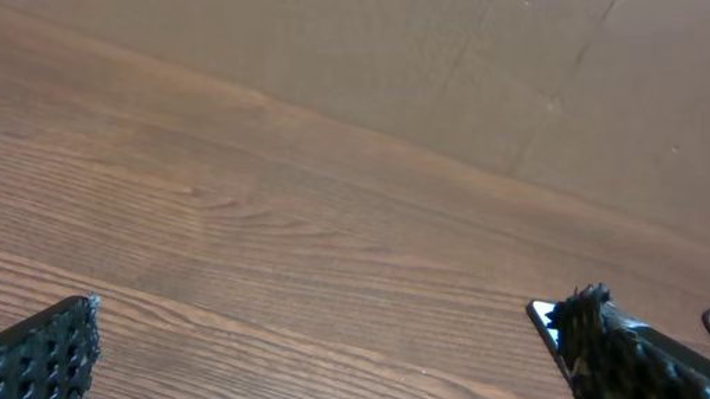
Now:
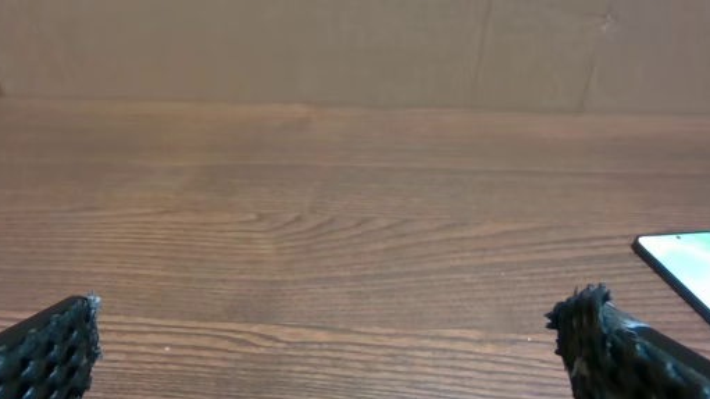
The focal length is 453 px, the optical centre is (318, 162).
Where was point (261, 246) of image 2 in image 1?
[190, 222]
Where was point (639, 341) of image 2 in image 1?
on the gripper
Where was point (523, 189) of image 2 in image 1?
[446, 232]
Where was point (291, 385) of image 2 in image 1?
[191, 368]
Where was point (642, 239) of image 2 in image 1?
[536, 304]
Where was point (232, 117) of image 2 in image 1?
[188, 84]
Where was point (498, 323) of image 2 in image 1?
[399, 350]
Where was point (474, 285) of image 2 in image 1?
[385, 310]
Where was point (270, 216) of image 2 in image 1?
[205, 194]
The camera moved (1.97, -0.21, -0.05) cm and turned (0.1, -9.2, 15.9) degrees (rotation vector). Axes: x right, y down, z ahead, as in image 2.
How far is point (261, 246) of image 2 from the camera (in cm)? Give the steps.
In image 1: (190, 222)
Lens distortion: small
Corrected for the turn = (190, 222) rotated by (-0.1, 9.2, -15.9) degrees = (285, 243)
Disparity in x = 285 − 261 = 24 px
Pixels from centre = 285 − 318 = -33 px
Depth = (focal length × move right − pixels from centre × move ahead) / disparity = (453 × 1.97 − (-33) × (-0.05)) / 24 = (892.41 − 1.65) / 24 = 890.76 / 24 = 37.1 cm
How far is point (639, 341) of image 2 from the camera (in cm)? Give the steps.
In image 1: it moves with the camera, so can't triangulate
Depth ≈ 7.4 cm
